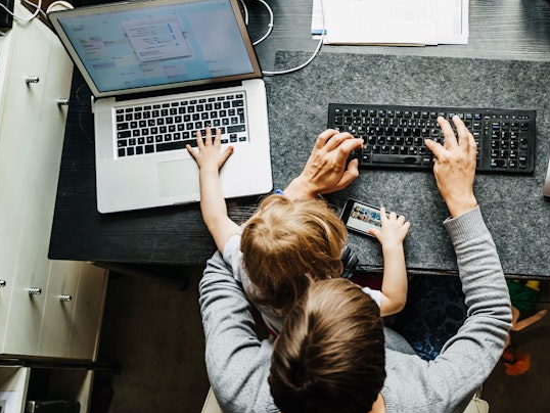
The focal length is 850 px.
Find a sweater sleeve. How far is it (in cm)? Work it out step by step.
Location: (479, 312)
Edge pixels: (463, 400), (479, 210)
Size in the image = sqrt((479 - 463)**2 + (400 - 210)**2) = 191 px
Real size ~ 35.3 cm
Depth = focal length * real size / size in the image = 850 * 35.3 / 191 = 157.1 cm
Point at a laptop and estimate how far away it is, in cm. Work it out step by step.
Location: (169, 95)
Edge pixels: (134, 1), (197, 199)
Size in the image = sqrt((197 - 134)**2 + (199 - 1)**2) = 208 px
Real size ~ 42.5 cm
Depth = focal length * real size / size in the image = 850 * 42.5 / 208 = 173.7 cm
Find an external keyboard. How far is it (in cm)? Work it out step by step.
Location: (420, 124)
Edge pixels: (328, 126), (533, 142)
Size in the image = sqrt((533 - 328)**2 + (142 - 126)**2) = 206 px
Real size ~ 41.3 cm
Depth = focal length * real size / size in the image = 850 * 41.3 / 206 = 170.4 cm
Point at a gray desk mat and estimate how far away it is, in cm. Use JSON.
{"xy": [499, 195], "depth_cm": 168.4}
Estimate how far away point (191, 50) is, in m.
1.643
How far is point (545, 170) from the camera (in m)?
1.692
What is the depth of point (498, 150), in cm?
169.0
